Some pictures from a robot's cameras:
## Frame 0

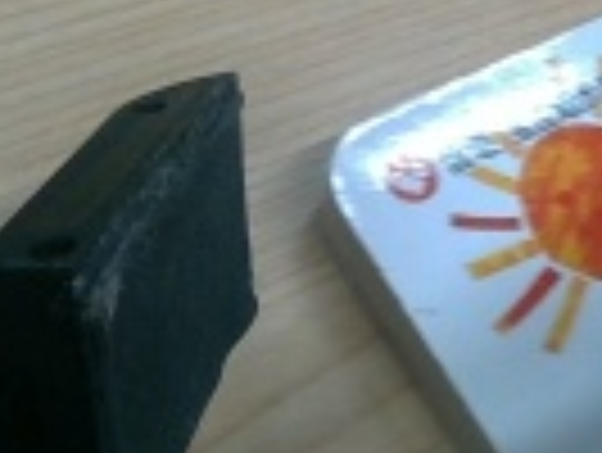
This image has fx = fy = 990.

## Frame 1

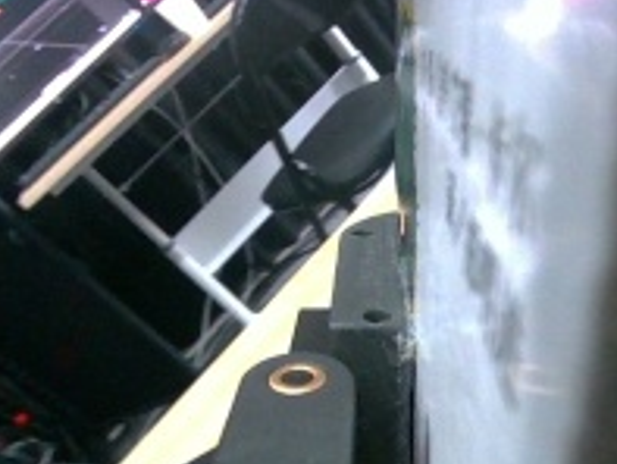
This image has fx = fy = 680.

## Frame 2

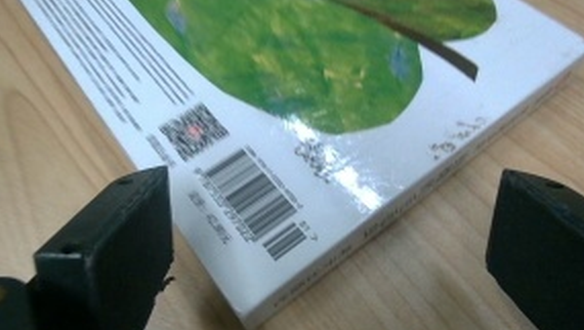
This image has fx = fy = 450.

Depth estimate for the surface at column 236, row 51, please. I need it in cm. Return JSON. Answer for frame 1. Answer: {"estimate_cm": 108.4}
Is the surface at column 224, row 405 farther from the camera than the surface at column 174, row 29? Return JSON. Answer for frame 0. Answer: {"estimate": false}
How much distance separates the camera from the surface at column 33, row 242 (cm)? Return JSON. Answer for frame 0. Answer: {"estimate_cm": 7.2}
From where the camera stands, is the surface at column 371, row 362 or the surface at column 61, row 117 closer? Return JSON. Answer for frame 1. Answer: {"estimate": "surface at column 371, row 362"}
